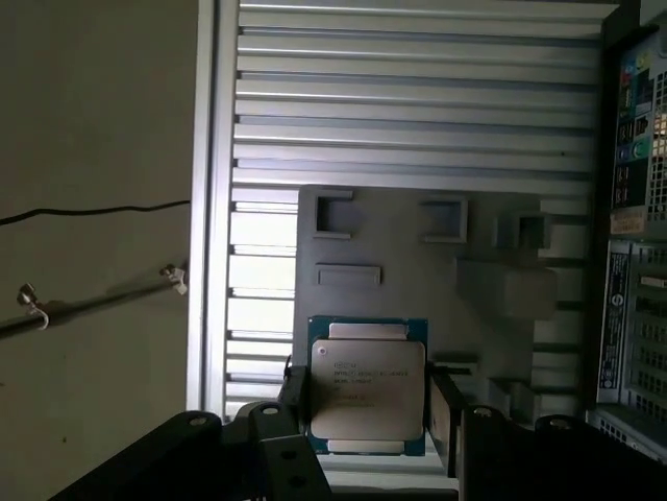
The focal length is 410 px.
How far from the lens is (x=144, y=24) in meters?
1.17

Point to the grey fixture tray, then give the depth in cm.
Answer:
[406, 262], 37.0 cm

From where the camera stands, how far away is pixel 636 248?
0.35 m

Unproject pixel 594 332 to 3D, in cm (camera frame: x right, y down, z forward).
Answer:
(22.8, 6.7, 35.8)

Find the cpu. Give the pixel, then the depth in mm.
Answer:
(367, 389), 155 mm

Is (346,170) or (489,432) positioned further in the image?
(346,170)

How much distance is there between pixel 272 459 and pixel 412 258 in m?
0.29

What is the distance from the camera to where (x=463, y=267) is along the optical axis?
350mm

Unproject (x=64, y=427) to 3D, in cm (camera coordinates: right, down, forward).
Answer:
(-82.5, 52.4, 124.2)

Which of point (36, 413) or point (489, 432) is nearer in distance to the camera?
point (489, 432)

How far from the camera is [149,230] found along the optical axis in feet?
3.90

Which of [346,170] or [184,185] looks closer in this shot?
[346,170]

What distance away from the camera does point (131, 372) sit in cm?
121.8

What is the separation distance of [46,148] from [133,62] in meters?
0.36

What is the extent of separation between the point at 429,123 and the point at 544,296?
0.20 meters

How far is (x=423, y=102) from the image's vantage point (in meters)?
0.37

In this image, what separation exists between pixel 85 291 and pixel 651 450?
1321 mm

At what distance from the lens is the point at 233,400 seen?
0.38 m

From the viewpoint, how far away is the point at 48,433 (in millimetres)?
1247
